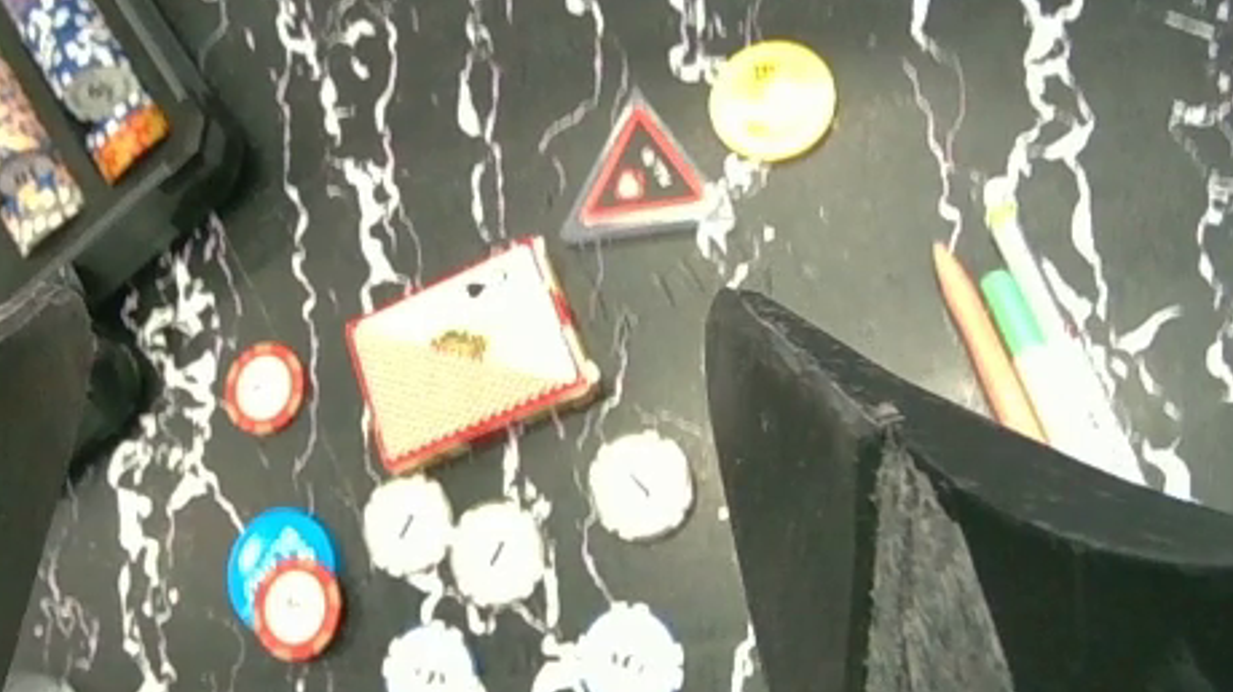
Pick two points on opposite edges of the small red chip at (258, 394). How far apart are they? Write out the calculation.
True size ≈ 4.0 cm
Endpoints: (233, 421), (295, 358)
Size in pixels = √((295 - 233)² + (421 - 358)²) = 88 px
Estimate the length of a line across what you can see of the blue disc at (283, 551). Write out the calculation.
True size ≈ 4.7 cm
Endpoints: (229, 587), (319, 529)
Size in pixels = √((319 - 229)² + (587 - 529)²) = 107 px
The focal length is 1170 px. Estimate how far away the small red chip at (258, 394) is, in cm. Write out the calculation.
Depth = focal length · true size / size in pixels = 1170 · 4.0 / 88 = 53.2 cm
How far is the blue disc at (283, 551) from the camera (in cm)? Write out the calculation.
Depth = focal length · true size / size in pixels = 1170 · 4.7 / 107 = 51.4 cm
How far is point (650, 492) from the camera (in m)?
0.438
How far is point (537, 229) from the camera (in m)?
0.500
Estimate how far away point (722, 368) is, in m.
0.140
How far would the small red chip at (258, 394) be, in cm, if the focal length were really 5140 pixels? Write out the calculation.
Depth = focal length · true size / size in pixels = 5140 · 4.0 / 88 = 233.6 cm
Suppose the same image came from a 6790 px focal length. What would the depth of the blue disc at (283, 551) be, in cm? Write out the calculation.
Depth = focal length · true size / size in pixels = 6790 · 4.7 / 107 = 298.3 cm
